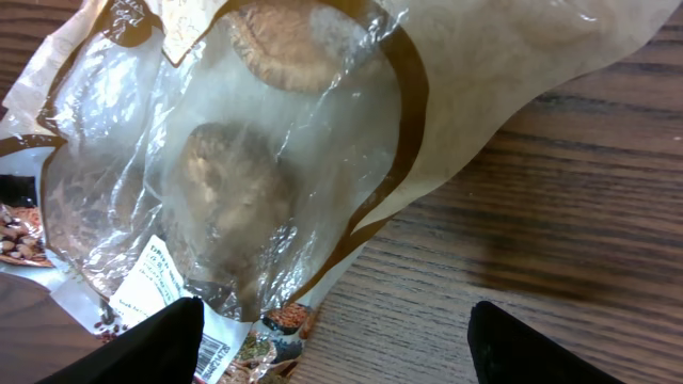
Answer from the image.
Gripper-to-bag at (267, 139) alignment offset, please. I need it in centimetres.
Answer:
2 cm to the left, 4 cm up
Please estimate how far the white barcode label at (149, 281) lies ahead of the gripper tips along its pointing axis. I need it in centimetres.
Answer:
2 cm
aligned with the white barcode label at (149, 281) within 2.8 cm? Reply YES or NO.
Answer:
NO
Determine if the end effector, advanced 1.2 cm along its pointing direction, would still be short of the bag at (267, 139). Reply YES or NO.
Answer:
YES
